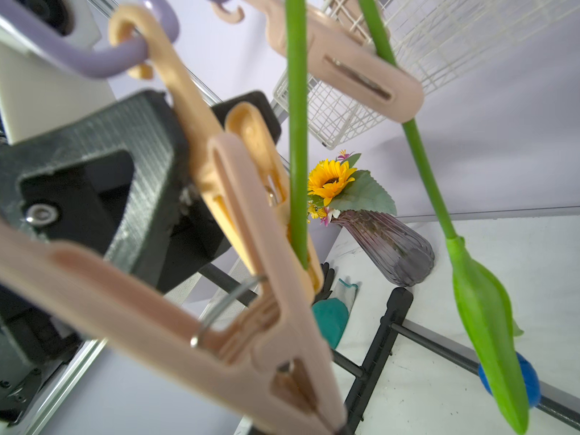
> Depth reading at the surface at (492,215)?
It's 41.5 centimeters away.
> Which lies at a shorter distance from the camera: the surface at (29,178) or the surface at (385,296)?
The surface at (29,178) is the nearer one.
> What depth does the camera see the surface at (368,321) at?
49.8 centimeters, roughly.
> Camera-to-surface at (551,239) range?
Maybe 32.3 centimeters.
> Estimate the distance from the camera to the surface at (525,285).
It's 31.8 centimeters away.
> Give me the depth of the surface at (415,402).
34.7 centimeters or so.
